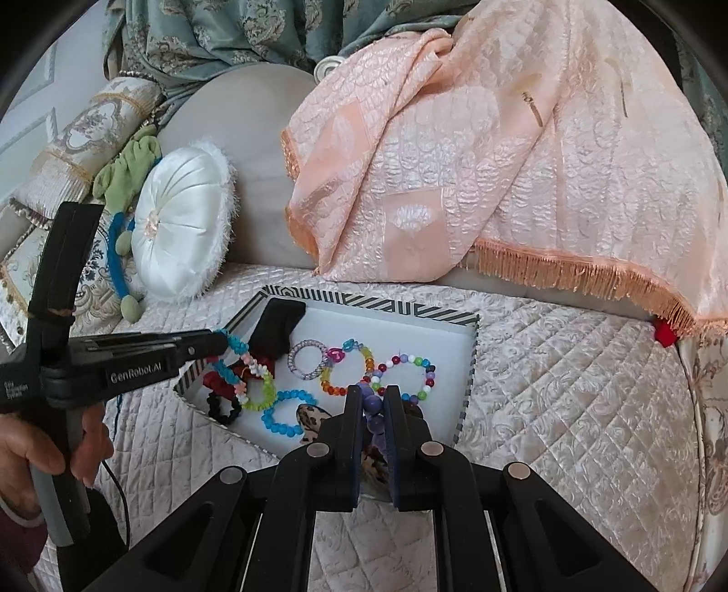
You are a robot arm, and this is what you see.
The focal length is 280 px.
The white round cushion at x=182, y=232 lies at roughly 449 mm from the camera.
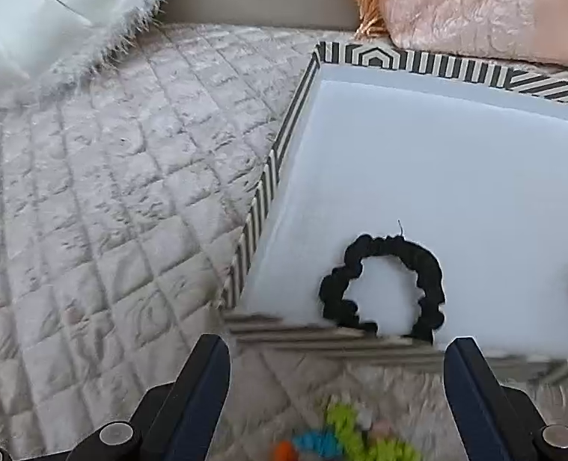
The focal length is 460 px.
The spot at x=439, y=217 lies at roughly 257 mm from the camera.
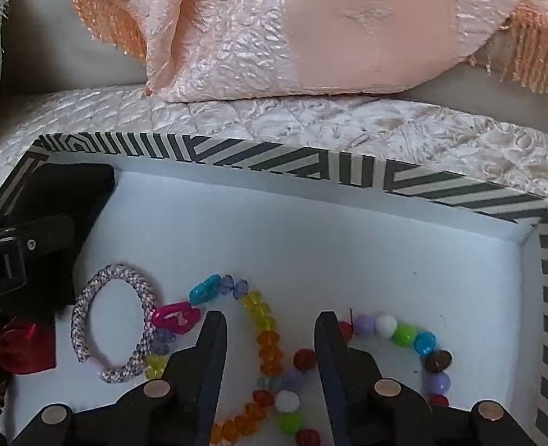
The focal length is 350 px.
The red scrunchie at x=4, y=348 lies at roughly 140 mm from the camera.
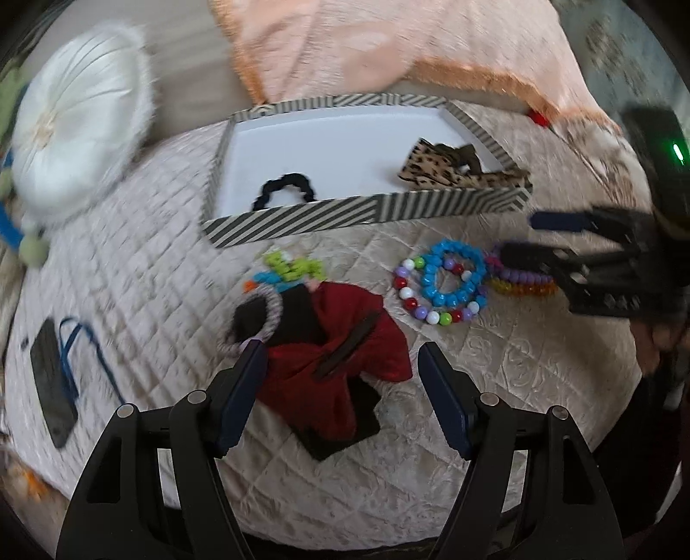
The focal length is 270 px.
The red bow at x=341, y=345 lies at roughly 134 mm from the camera.
